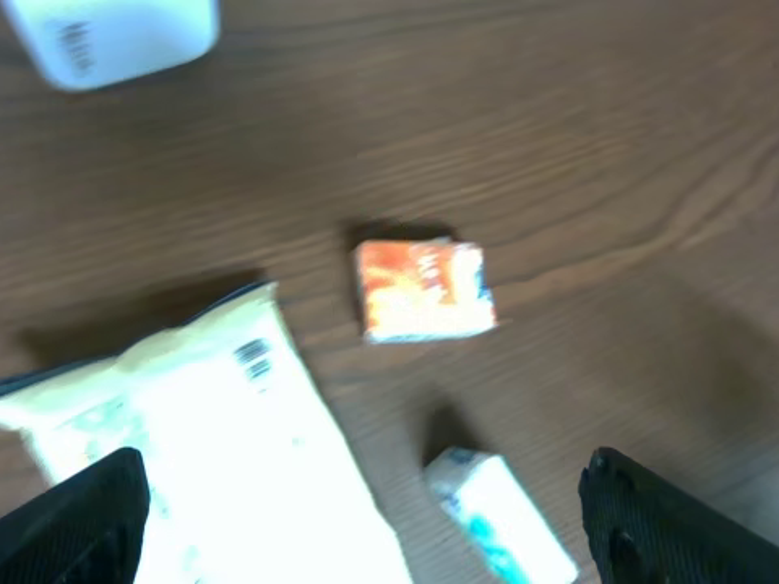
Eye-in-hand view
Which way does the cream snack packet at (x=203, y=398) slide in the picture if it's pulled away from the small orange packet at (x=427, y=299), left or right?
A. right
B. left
B
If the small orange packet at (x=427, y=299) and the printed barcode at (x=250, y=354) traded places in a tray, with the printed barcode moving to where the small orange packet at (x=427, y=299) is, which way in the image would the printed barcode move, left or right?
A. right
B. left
A
